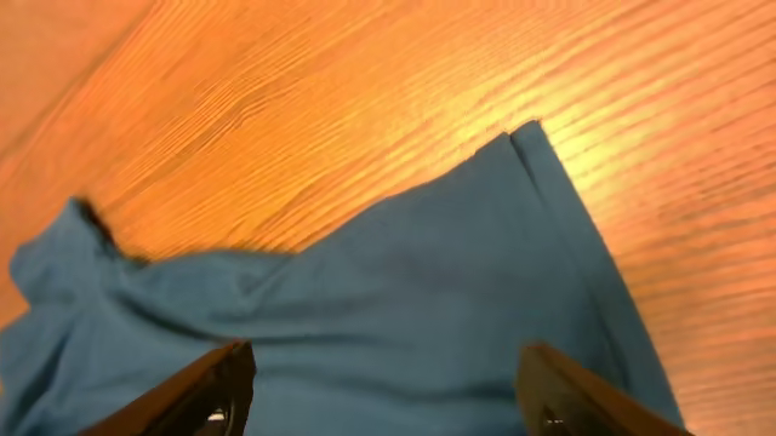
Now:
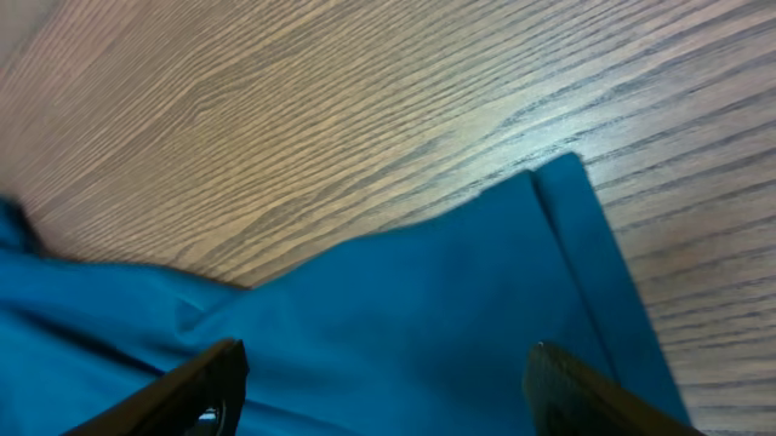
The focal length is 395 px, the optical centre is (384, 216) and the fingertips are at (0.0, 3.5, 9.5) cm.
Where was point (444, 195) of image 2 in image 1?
[440, 156]
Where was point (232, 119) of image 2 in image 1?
[273, 121]
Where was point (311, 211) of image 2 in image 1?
[341, 181]
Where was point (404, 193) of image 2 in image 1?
[411, 158]
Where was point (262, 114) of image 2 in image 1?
[298, 115]
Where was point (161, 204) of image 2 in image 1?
[213, 194]
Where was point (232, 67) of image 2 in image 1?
[272, 82]
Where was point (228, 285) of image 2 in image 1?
[276, 252]
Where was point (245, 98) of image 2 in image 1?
[284, 104]
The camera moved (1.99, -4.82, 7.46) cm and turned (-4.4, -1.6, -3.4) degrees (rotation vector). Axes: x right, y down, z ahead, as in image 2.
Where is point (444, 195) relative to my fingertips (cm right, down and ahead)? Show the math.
In image 1: (440, 156)
Lens distortion: small
With the camera's turn undone = (440, 156) rotated by (4.4, 1.6, 3.4) degrees = (457, 128)
Shift in y = 128 - 195 = -67 px
Pixels from centre = 128 - 216 = -88 px
Depth = (focal length * move down - pixels from centre * move ahead) / shift = (395 * (-4.82) - (-88) * 7.46) / (-67) = (-1903.9 - (-656.48)) / (-67) = -1247.42 / (-67) = 18.6 cm
Right of the camera = (x - centre x) * depth / focal length = (444 - 384) * 18.6 / 395 = 2.8 cm
Down from the camera = (y - centre y) * depth / focal length = (195 - 216) * 18.6 / 395 = -1.0 cm
From the fingertips = (right, down, depth) - fingertips = (2.8, -1.0, 18.6) - (0.0, 3.5, 9.5) = (2.8, -4.5, 9.1) cm
Between the fingers? no
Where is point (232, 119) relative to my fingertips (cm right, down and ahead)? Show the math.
In image 1: (273, 121)
Lens distortion: small
With the camera's turn undone = (273, 121) rotated by (4.4, 1.6, 3.4) degrees = (289, 83)
Shift in x = 289 - 232 = 57 px
Pixels from centre = 289 - 384 = -95 px
Depth = (focal length * move right - pixels from centre * move ahead) / shift = (395 * 1.99 - (-95) * 7.46) / 57 = (786.05 - (-708.7)) / 57 = 1494.75 / 57 = 26.2 cm
Right of the camera = (x - centre x) * depth / focal length = (232 - 384) * 26.2 / 395 = -10.1 cm
Down from the camera = (y - centre y) * depth / focal length = (119 - 216) * 26.2 / 395 = -6.4 cm
From the fingertips = (right, down, depth) - fingertips = (-10.1, -6.4, 26.2) - (0.0, 3.5, 9.5) = (-10.1, -9.9, 16.7) cm
Between the fingers? no
